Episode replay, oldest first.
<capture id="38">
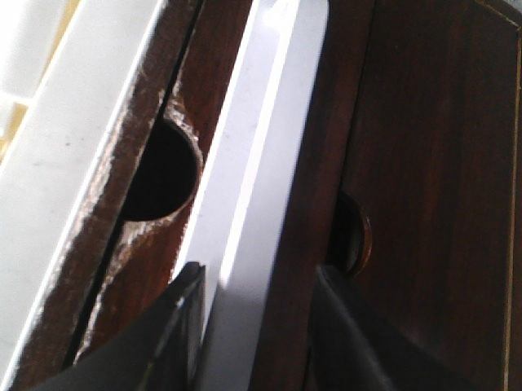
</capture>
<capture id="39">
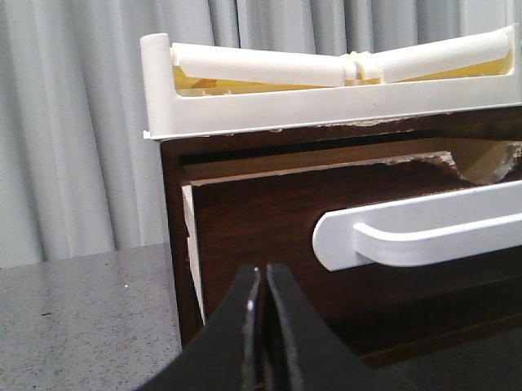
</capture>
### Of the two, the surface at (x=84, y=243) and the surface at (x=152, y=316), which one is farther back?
surface at (x=84, y=243)

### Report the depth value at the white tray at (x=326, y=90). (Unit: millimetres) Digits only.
315

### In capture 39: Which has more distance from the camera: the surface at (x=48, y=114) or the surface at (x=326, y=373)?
surface at (x=48, y=114)

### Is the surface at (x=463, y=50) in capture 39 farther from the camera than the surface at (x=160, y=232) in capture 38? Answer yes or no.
yes

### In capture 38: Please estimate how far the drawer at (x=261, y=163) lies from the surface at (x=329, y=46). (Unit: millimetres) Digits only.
90

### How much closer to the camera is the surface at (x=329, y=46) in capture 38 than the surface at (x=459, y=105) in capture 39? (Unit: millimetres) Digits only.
162

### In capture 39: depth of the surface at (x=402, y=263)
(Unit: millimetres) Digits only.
179

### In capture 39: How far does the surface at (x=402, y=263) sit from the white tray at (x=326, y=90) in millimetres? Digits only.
173

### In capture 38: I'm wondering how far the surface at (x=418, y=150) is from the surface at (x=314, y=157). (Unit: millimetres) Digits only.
59

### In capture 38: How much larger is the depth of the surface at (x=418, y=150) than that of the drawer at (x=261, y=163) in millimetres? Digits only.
70

